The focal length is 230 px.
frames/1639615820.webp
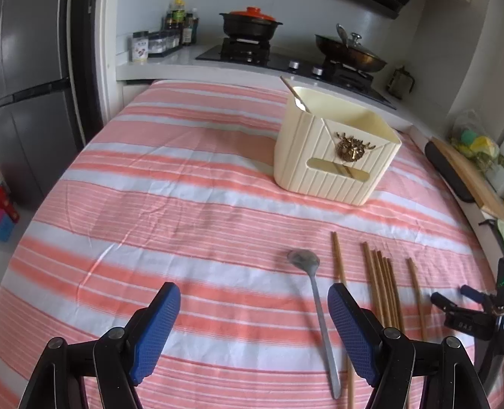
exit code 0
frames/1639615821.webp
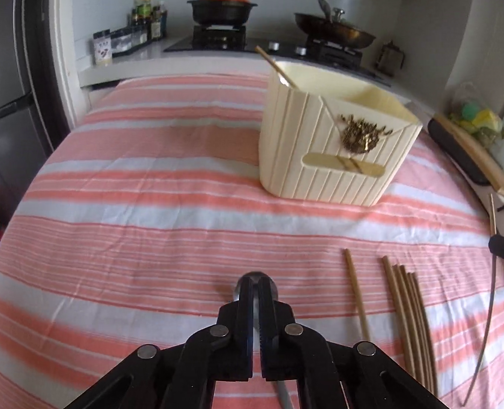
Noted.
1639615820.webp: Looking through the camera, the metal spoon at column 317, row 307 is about 21.7 centimeters away.
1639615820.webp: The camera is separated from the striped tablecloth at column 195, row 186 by 31.2 centimeters.
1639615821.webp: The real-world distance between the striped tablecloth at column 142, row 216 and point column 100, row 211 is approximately 5.3 centimeters.
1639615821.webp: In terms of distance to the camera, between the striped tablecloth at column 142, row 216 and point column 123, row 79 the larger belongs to point column 123, row 79.
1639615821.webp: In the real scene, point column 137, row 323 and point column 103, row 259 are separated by 7.1 centimeters, point to point.
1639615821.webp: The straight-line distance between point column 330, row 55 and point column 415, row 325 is 87.0 centimeters.
